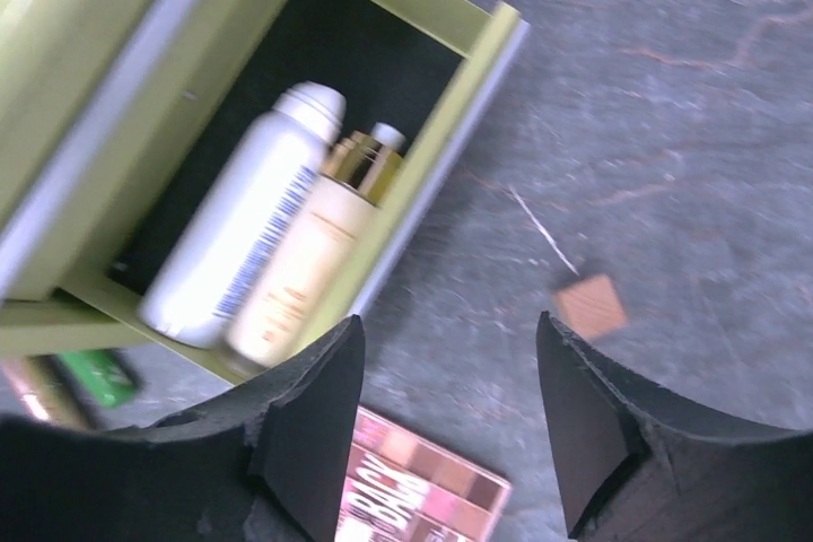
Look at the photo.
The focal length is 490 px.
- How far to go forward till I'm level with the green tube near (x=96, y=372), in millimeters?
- about 54 millimeters
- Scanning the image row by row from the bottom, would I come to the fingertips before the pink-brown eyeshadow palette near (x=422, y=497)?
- no
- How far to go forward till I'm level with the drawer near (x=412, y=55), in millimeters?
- about 218 millimeters
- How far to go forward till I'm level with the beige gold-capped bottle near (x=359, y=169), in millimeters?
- about 126 millimeters
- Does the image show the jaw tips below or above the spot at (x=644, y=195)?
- below
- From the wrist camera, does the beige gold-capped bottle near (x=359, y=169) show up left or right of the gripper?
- left
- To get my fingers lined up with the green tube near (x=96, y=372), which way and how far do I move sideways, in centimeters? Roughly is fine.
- 21 centimeters to the left
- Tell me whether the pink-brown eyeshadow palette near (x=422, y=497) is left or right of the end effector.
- left
